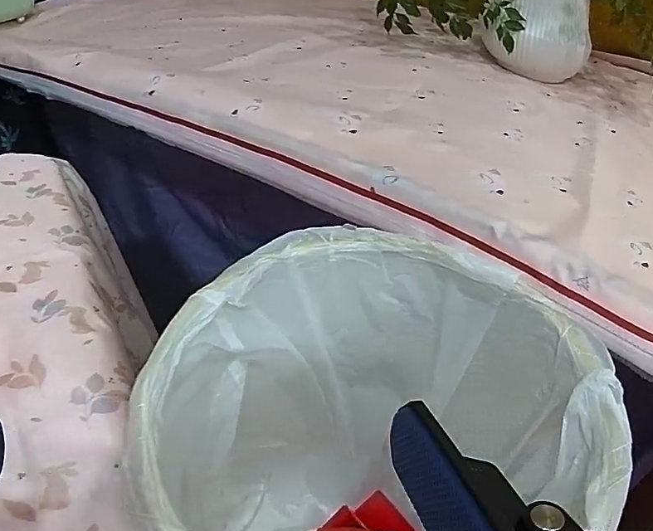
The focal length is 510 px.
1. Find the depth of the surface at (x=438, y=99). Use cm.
50.4 centimetres
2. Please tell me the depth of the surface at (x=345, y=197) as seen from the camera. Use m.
0.364 metres
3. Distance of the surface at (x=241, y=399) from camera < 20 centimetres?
No
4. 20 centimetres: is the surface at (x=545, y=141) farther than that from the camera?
Yes
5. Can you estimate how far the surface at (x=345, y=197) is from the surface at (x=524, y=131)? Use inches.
8.9 inches
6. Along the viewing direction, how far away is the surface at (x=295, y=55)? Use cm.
57.6 centimetres
